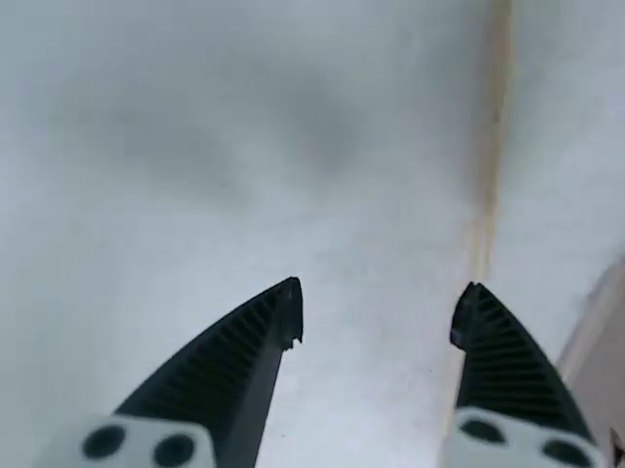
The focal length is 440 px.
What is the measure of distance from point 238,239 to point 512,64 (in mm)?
107

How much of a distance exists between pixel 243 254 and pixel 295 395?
2.64 inches

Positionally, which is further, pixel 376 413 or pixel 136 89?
pixel 376 413

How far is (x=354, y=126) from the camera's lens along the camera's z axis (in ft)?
0.474

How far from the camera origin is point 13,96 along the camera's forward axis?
0.132 metres

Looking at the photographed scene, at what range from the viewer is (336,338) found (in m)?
0.175

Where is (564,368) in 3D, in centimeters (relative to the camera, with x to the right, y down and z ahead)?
(10.2, 5.6, 18.5)

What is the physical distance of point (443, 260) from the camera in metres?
0.164

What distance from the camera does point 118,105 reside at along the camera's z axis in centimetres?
13.8

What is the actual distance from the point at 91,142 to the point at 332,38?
0.083 m

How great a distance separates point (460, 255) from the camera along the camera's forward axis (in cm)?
16.4

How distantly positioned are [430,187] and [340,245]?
1.48 inches

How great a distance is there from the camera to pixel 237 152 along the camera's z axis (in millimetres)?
146

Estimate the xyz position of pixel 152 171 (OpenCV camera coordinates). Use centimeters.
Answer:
(-5.6, -2.1, 14.6)

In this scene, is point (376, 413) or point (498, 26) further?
point (376, 413)

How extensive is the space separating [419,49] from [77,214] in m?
0.125

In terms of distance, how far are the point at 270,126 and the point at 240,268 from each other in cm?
5.3

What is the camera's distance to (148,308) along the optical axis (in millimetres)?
165

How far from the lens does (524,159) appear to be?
151 millimetres

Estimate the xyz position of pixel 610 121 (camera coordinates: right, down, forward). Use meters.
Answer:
(0.097, -0.038, 0.147)
